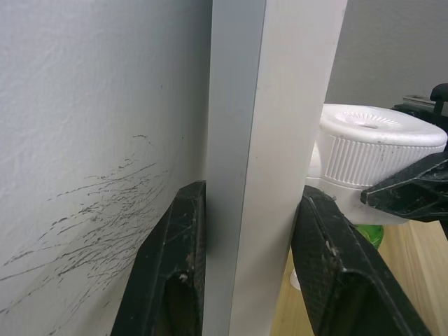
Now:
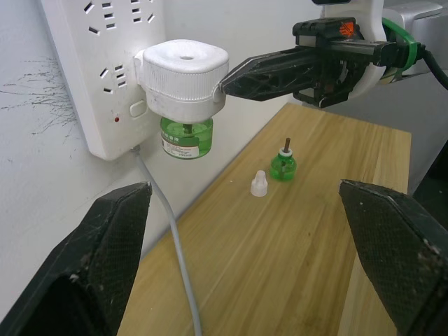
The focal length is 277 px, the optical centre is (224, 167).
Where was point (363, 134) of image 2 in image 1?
hidden
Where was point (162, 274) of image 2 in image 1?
out of view
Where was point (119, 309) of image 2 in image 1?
on the gripper
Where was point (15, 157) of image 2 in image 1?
out of view
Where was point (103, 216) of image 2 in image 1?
on the gripper
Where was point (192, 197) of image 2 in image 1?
hidden
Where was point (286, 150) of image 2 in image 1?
hidden
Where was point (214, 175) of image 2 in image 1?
hidden
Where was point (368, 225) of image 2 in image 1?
on the gripper
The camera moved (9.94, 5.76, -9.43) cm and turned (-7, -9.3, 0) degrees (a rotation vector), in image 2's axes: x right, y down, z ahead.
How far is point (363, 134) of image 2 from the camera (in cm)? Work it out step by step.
In image 1: hidden, so can't triangulate
Depth by eye: about 58.9 cm
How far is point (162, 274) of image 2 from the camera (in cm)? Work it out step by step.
In image 1: out of view, so can't triangulate
Depth by eye: about 33.3 cm
